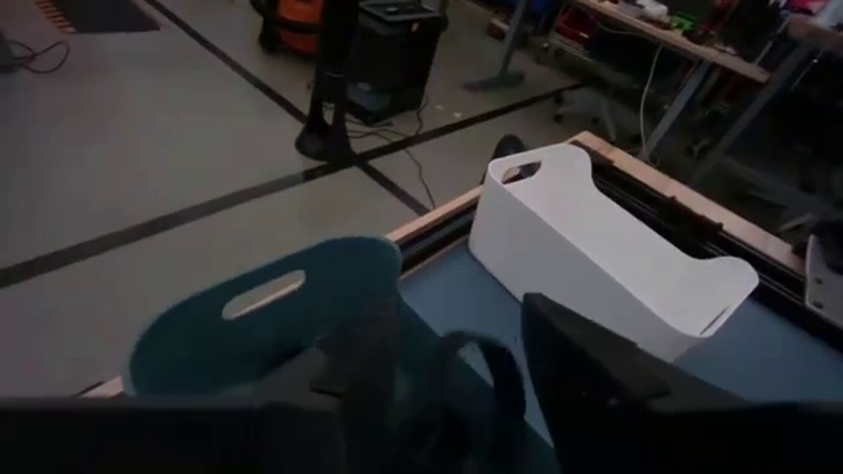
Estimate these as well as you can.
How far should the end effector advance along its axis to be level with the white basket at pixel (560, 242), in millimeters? 183 millimeters
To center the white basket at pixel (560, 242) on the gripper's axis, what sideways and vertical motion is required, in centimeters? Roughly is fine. 8 centimeters to the right, 5 centimeters down
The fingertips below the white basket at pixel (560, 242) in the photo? yes
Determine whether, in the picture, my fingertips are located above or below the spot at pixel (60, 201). below
